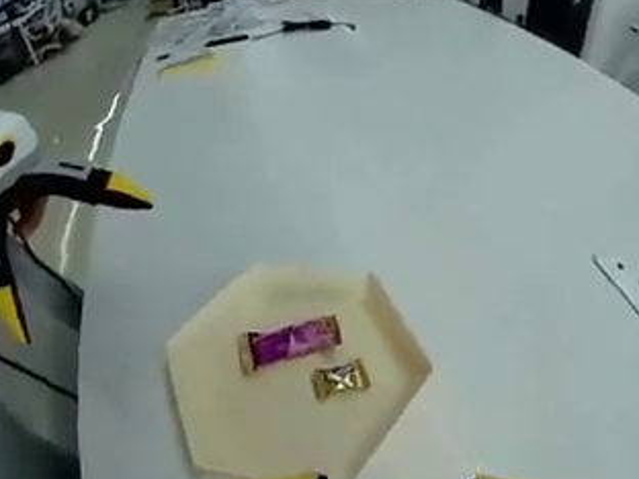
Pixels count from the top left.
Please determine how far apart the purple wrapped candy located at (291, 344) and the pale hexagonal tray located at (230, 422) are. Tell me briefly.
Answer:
About 8.4 cm.
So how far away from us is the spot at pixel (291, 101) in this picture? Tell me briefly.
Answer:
Looks like 76.0 cm.
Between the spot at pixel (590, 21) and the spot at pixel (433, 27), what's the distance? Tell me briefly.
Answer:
Roughly 181.0 cm in a straight line.
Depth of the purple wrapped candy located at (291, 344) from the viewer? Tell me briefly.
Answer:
Roughly 35.6 cm.
